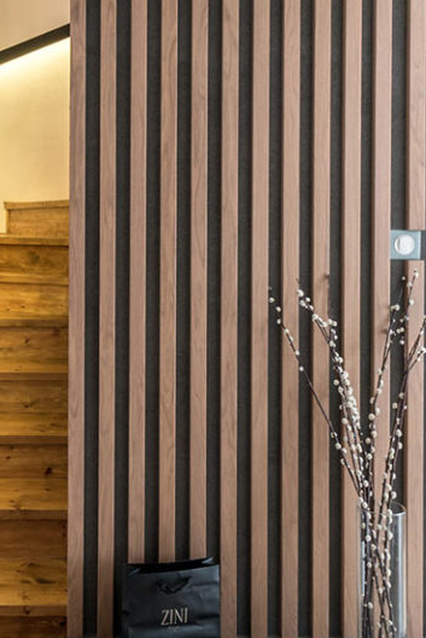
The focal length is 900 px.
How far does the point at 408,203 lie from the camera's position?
231 centimetres

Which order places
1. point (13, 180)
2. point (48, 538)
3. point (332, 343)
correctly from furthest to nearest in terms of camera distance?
1. point (13, 180)
2. point (48, 538)
3. point (332, 343)

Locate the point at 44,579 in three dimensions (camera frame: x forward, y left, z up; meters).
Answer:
(2.70, 0.51, -0.78)

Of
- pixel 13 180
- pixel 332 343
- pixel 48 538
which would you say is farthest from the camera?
pixel 13 180

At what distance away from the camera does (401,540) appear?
213cm

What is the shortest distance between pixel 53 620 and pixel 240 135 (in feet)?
4.74

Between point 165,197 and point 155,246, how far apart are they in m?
0.13

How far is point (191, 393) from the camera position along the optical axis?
89.9 inches

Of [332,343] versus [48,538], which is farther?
[48,538]

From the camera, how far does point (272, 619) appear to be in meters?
2.33

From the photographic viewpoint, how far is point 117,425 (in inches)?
90.2

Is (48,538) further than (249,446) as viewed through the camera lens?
Yes

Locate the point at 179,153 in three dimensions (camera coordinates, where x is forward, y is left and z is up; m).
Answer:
(2.26, 0.09, 0.42)

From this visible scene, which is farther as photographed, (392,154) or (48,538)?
(48,538)

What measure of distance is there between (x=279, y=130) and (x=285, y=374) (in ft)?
2.02

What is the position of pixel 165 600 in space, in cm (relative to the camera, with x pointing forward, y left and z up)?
(211, 11, -65)

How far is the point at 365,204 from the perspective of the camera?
233cm

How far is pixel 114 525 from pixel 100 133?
39.0 inches

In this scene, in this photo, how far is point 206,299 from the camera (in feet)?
7.50

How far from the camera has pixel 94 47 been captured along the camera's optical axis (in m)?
2.22

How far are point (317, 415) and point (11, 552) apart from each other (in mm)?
1162

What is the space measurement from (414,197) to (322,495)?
780 mm

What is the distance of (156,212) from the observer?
2276 mm
